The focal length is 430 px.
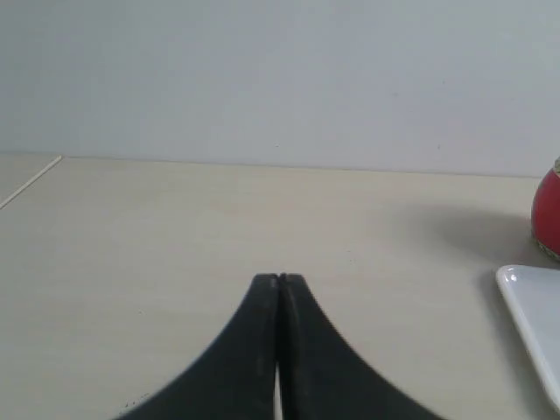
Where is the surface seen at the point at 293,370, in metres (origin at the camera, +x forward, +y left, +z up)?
(0.074, -0.003, -0.031)

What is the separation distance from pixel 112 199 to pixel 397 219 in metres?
0.378

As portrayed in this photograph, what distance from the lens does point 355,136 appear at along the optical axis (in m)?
0.663

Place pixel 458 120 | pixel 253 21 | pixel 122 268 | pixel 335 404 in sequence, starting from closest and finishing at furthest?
pixel 335 404 → pixel 122 268 → pixel 253 21 → pixel 458 120

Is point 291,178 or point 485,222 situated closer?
point 485,222

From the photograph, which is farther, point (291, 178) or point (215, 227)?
point (291, 178)

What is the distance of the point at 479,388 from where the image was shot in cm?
33.5

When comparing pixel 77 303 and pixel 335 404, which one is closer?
pixel 335 404

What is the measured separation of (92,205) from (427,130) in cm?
48.8

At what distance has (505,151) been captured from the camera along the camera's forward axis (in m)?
0.666

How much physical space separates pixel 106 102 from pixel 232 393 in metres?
0.659

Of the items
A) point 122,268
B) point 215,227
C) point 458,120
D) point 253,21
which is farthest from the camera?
point 458,120

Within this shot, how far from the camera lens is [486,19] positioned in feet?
1.876

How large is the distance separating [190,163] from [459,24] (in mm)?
438

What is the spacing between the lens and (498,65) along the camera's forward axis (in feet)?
1.972

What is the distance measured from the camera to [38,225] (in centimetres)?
51.9

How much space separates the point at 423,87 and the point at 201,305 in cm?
43.5

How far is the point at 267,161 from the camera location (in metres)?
0.690

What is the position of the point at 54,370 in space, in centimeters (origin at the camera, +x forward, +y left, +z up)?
(33.7, 17.3, -13.9)

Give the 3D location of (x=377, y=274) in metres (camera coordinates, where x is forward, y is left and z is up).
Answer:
(0.455, -0.105, -0.088)

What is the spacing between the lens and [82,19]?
59.2cm

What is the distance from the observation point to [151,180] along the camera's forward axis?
2.079 feet

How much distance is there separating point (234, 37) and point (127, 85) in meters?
0.176
